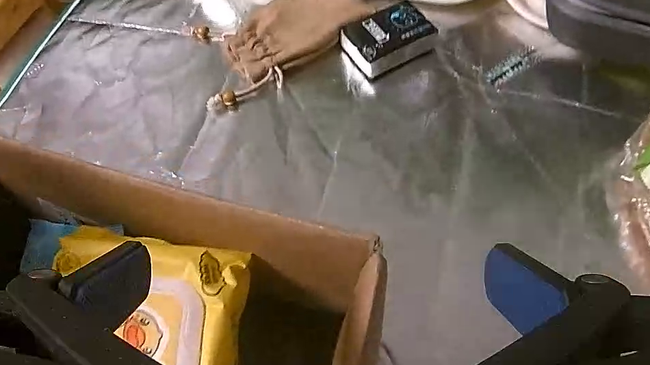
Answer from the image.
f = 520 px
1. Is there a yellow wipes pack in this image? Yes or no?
Yes
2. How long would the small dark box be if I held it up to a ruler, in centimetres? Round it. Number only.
8
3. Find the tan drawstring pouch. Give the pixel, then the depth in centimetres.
(x=293, y=35), 46 cm
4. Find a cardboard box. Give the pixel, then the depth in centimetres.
(x=163, y=189), 20 cm
